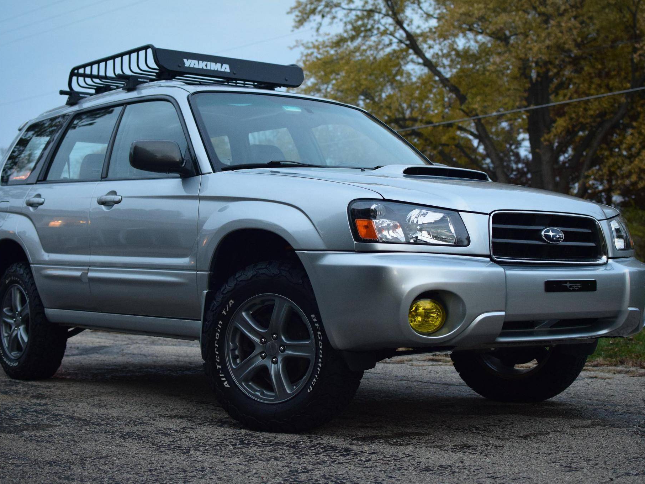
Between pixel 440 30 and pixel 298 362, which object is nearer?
pixel 298 362

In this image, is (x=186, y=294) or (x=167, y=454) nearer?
(x=167, y=454)

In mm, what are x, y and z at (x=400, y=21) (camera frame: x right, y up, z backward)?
(2817, 7947, -30660)

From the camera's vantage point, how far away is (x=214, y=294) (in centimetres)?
455

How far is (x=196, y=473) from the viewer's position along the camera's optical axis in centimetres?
341

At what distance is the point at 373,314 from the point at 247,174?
1.17m

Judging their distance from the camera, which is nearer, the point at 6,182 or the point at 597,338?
the point at 597,338

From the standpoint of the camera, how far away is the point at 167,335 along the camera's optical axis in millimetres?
4959

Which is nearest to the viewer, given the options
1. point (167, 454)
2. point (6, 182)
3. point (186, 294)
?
point (167, 454)

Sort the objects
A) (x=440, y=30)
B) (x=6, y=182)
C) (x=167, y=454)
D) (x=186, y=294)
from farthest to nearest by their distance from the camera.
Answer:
1. (x=440, y=30)
2. (x=6, y=182)
3. (x=186, y=294)
4. (x=167, y=454)

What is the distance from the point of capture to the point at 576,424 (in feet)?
14.5

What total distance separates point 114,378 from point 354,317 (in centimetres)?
325

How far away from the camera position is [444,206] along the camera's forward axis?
12.8 ft

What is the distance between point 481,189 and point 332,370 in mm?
1146

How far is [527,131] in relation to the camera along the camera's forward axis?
31918mm

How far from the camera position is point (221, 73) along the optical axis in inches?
237

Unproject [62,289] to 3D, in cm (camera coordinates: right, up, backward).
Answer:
(-175, -32, -573)

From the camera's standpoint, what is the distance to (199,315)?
15.4 ft

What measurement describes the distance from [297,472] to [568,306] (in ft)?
4.99

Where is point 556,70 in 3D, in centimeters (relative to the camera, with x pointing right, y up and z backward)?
(754, 550, -2748)

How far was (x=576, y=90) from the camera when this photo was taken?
27565 millimetres

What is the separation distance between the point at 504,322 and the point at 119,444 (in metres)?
1.87

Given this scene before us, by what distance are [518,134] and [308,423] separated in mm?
32329
